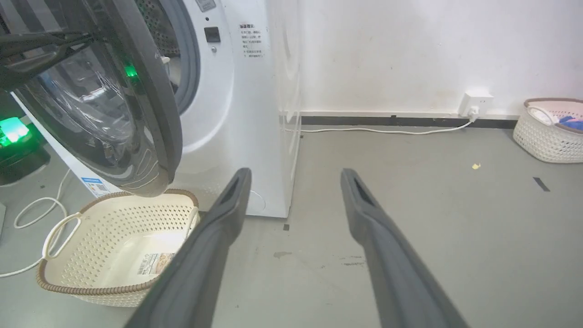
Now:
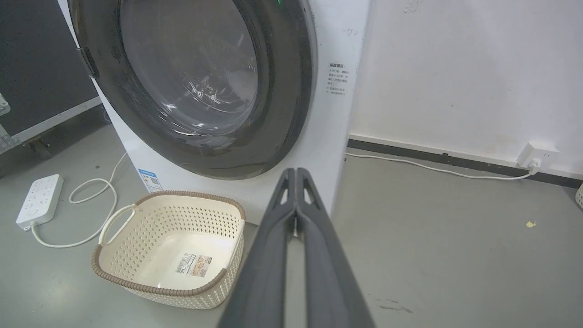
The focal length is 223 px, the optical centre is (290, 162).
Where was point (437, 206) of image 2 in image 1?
[391, 164]
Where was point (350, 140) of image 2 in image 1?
[303, 117]
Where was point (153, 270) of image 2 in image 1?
[113, 277]
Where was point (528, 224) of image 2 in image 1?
[473, 166]
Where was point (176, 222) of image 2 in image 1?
[131, 225]
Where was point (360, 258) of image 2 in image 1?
[322, 224]
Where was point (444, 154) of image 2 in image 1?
[393, 116]
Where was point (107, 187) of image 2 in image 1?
[55, 204]
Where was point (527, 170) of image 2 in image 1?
[468, 119]
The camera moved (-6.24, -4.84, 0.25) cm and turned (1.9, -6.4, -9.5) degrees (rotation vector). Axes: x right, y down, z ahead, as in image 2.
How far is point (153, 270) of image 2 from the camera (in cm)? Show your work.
In image 1: (113, 277)
Lens distortion: too large to triangulate
Depth by eye ≈ 56.8 cm
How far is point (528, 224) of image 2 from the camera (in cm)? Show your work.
In image 1: (473, 166)
Lens distortion: too large to triangulate
Depth by eye ≈ 67.6 cm
